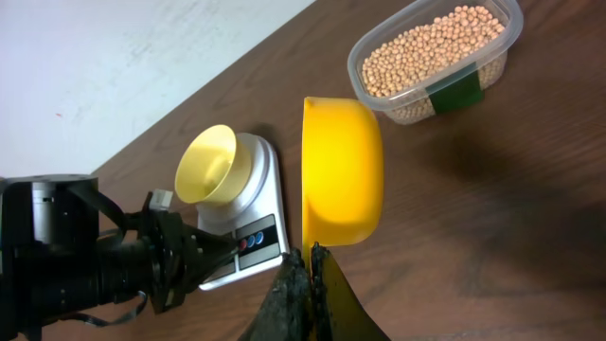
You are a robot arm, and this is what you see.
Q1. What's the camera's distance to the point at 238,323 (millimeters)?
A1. 375

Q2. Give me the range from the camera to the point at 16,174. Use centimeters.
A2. 88.4

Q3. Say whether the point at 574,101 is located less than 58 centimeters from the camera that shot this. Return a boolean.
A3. true

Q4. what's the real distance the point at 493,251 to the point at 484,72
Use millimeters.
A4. 166

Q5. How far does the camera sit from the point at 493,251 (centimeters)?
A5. 25.8

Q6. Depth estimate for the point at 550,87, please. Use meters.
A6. 0.287

